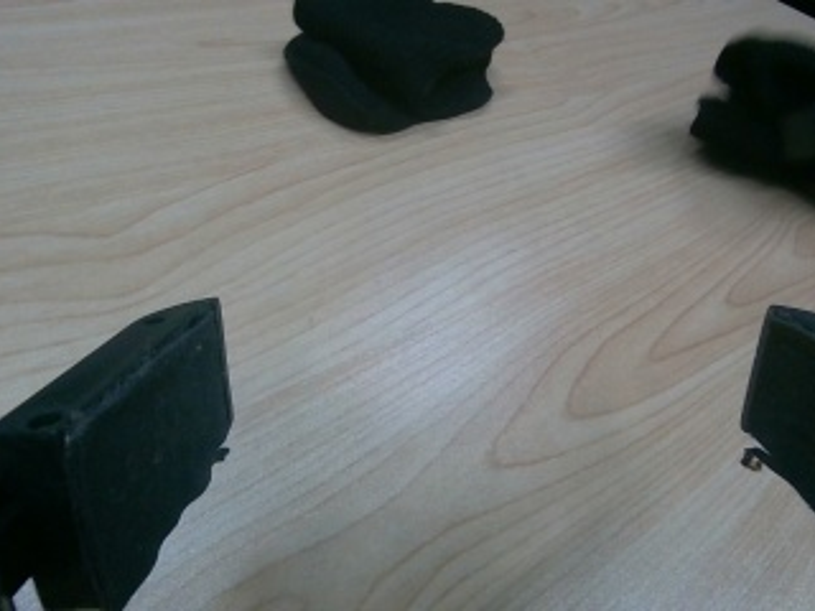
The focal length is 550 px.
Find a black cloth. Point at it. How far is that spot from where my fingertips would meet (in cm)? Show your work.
Where the fingertips would meet: at (485, 337), depth ≈ 11.2 cm
Black cloth: at (388, 57), depth ≈ 22.2 cm
Forward = object depth - fingertip depth = 22.2 - 11.2 = 11.0 cm
Right of the fingertips ≈ -2.9 cm
Down from the fingertips ≈ -10.7 cm
Straight-line distance = √(forward² + right² + down²) = √(11.0² + (-2.9)² + (-10.7)²) = 15.6 cm
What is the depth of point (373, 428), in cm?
13.6
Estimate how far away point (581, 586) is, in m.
0.12
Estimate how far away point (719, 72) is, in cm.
23.4
